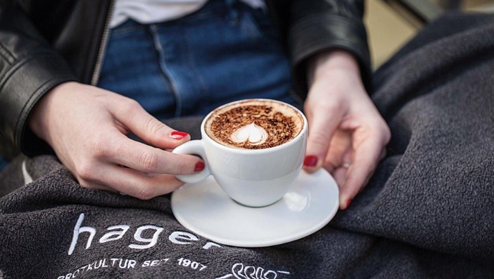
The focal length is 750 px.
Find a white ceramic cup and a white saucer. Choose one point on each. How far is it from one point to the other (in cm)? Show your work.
White ceramic cup: pixel (249, 165), depth ~ 64.1 cm
White saucer: pixel (258, 220), depth ~ 67.2 cm
Offset in the image plane ~ 5.2 cm
Depth offset = 67.2 - 64.1 = 3.1 cm
Total distance = sqrt(offset in the image plane**2 + depth offset**2) = sqrt(5.2**2 + 3.1**2) = 6.1 cm
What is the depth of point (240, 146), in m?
0.65
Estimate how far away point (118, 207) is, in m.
0.68
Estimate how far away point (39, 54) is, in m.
0.76
